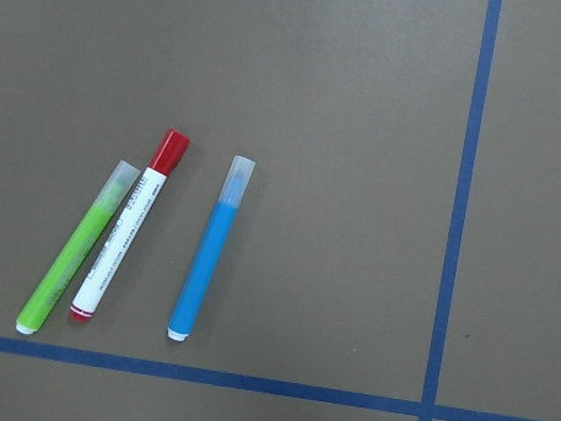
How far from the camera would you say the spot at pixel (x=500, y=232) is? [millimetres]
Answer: 412
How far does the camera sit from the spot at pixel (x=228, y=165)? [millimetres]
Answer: 407
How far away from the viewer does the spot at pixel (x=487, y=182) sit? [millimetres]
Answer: 412
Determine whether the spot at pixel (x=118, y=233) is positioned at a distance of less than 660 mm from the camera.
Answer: Yes.
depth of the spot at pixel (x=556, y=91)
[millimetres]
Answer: 415
